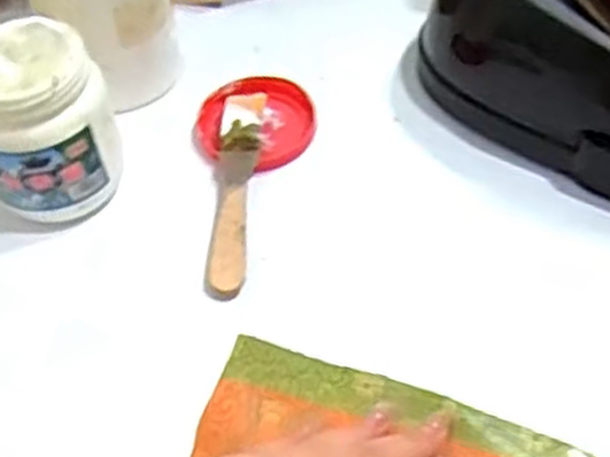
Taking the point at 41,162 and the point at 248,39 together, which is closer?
the point at 41,162

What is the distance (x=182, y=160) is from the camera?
1.725ft

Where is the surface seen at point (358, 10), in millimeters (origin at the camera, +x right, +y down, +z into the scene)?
(37, -149, 611)

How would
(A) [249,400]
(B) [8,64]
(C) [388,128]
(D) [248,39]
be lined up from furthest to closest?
(D) [248,39]
(C) [388,128]
(B) [8,64]
(A) [249,400]

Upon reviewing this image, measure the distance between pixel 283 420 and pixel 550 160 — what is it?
21.3cm

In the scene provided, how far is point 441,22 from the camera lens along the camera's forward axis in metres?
0.530

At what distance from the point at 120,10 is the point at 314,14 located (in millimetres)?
152

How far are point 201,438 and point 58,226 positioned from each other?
160mm

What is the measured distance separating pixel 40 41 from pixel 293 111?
5.97 inches

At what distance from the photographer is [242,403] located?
420 millimetres

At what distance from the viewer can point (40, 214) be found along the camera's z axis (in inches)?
19.17

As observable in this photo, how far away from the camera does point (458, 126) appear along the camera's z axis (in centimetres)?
52.7

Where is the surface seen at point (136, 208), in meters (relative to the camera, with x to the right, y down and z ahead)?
(-0.096, -0.011, 0.504)

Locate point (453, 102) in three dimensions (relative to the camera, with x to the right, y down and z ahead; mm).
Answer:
(88, -75, 534)

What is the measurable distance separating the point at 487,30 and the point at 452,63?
28 mm

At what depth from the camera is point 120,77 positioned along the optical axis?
534 millimetres

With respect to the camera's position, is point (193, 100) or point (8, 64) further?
point (193, 100)

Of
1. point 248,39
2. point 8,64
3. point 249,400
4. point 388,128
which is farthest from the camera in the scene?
point 248,39

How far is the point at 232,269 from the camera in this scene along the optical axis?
46.3cm

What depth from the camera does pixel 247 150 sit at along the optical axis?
509mm

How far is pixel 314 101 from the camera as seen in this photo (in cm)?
54.3

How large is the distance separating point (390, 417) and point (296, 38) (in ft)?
0.944

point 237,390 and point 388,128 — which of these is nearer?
point 237,390
